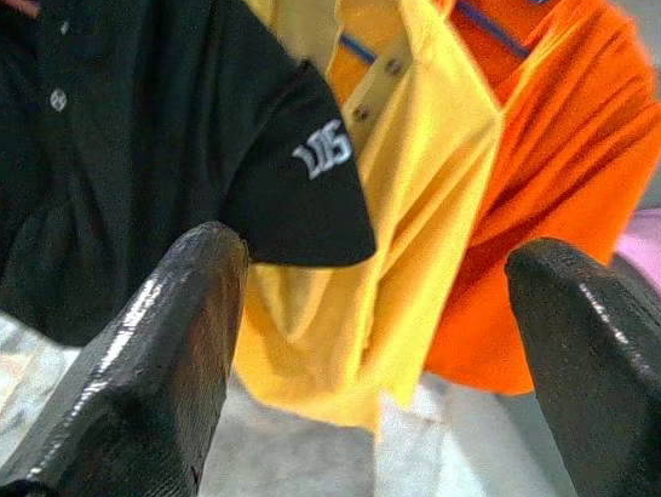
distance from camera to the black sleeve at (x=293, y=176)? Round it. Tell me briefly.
The camera sees the black sleeve at (x=293, y=176) at a depth of 12 inches.
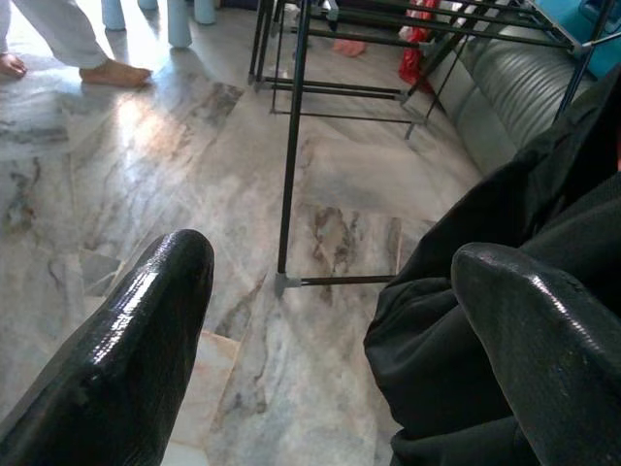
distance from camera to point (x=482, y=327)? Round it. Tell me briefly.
The camera sees point (x=482, y=327) at a depth of 4 inches.
